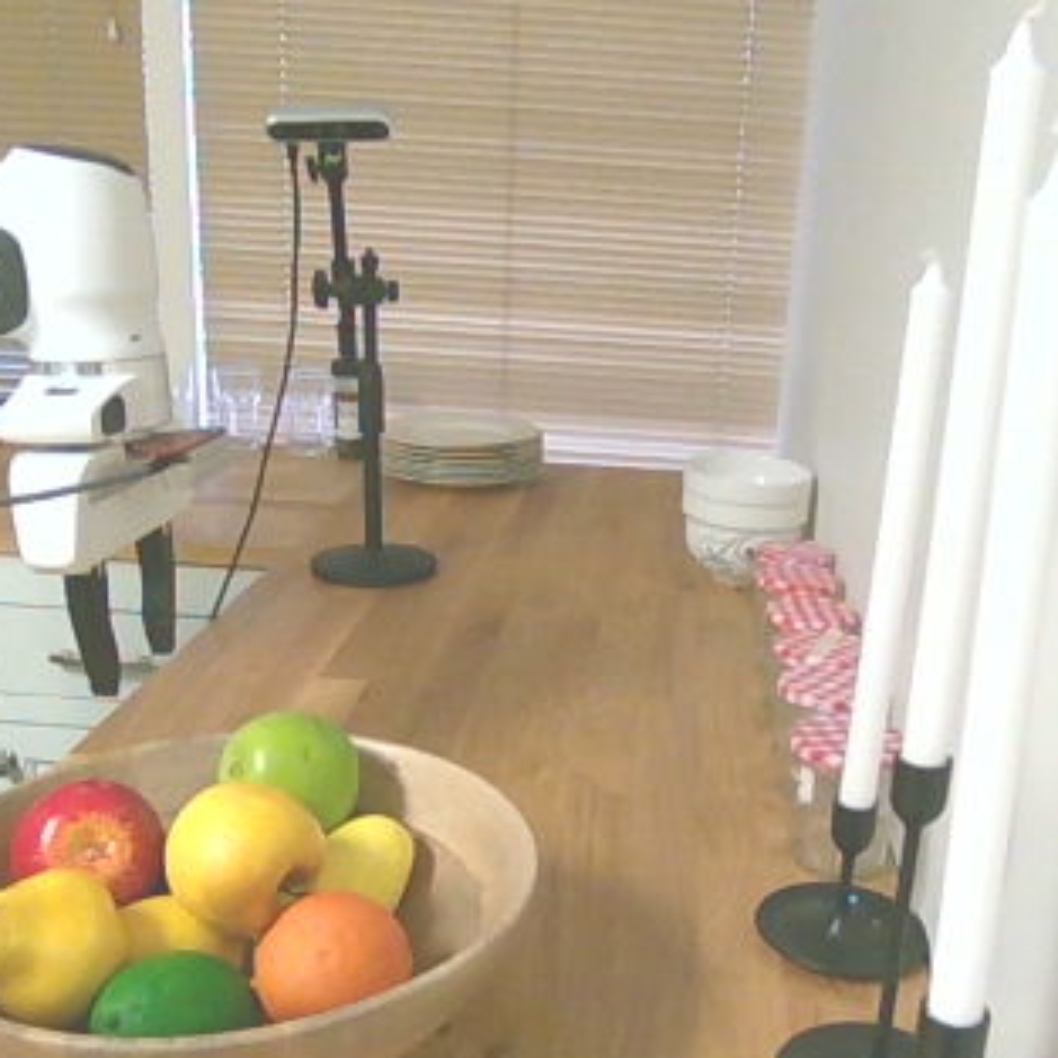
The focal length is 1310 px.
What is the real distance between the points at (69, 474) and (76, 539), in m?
0.040
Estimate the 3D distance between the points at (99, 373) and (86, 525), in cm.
9.9
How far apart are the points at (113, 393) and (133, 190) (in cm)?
13.2
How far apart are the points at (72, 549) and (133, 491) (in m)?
0.093
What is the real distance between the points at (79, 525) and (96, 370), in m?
0.105
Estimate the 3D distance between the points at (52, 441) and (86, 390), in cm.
4.6
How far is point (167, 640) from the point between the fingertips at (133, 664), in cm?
4.1
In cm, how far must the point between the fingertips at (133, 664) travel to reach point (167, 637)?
4.2
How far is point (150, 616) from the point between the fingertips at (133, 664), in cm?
4.6
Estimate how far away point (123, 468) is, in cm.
89.3
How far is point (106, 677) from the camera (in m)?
0.903
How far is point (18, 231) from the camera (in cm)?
82.3
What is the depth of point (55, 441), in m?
0.814
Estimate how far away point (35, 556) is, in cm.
82.4
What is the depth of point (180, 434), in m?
0.979
